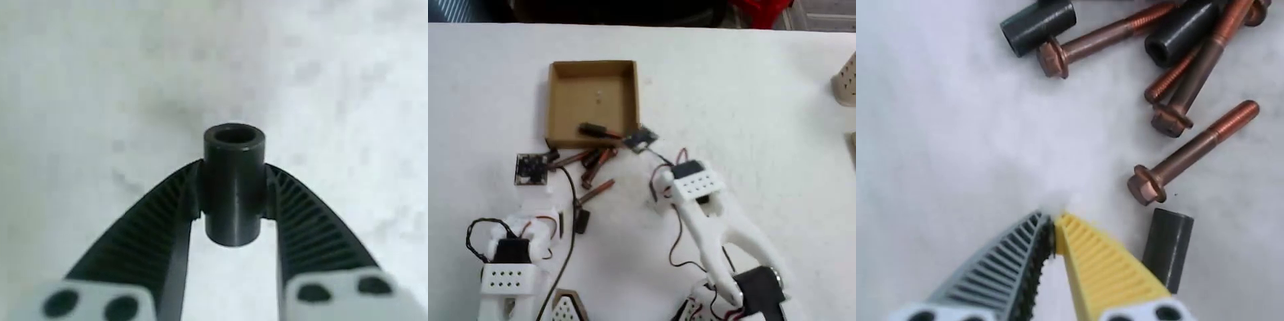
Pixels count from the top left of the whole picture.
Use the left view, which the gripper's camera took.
the upright black sleeve located at x=235, y=192 broader than 1 centimetre -> yes
Give me the range from the camera to the upright black sleeve located at x=235, y=192. Use centimetres. Just the number. -> 12.1
What is the maximum extent of the upright black sleeve located at x=235, y=192 (centimetres)? Just the number. -> 4.3
